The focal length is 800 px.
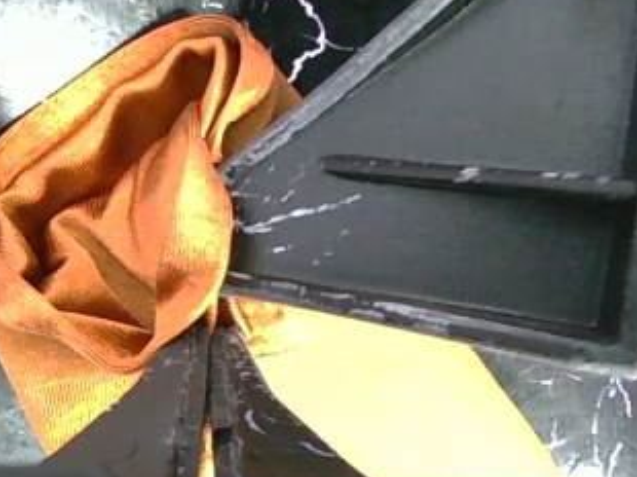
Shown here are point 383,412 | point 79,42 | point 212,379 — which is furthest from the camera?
point 383,412

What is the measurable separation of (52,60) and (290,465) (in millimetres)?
98

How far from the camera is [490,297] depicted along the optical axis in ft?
0.41

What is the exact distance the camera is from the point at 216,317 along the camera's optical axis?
0.14m

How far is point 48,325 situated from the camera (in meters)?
0.14

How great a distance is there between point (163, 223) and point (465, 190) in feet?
0.17

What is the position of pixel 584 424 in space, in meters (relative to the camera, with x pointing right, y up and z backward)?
(0.078, -0.055, -0.246)

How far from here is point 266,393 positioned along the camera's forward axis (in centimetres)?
11.0

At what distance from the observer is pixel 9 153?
0.14m

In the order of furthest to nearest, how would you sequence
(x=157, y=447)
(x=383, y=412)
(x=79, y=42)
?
(x=383, y=412)
(x=79, y=42)
(x=157, y=447)

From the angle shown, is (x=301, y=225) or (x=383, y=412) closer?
(x=301, y=225)

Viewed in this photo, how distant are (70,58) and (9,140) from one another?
20 millimetres

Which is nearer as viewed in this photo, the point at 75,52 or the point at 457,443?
the point at 75,52

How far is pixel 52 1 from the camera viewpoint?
5.69 inches

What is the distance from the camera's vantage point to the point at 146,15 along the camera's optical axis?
0.505 feet

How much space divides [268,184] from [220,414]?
4.7 cm

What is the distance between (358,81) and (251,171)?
0.076 ft

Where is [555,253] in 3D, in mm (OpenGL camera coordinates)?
(34, -2, -120)

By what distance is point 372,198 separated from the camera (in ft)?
0.43

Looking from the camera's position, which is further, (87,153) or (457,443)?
(457,443)

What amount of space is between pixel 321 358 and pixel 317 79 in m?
0.06

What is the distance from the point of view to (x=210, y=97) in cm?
14.4

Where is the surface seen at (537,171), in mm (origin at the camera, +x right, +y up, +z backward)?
(31, 10, -120)
